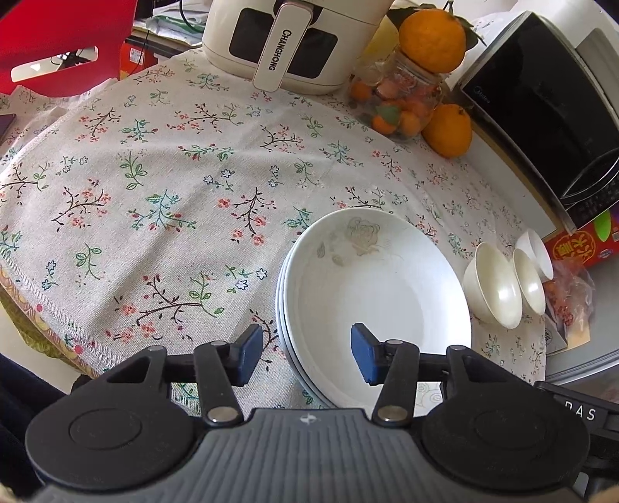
How far away from the viewer does point 373,202 sit? Close to 31.3 centimetres.
How far away from the viewer does point 412,57 sit? Close to 29.2 centimetres.
How far away from the viewer does point 467,62 sit? Close to 37.5 centimetres.
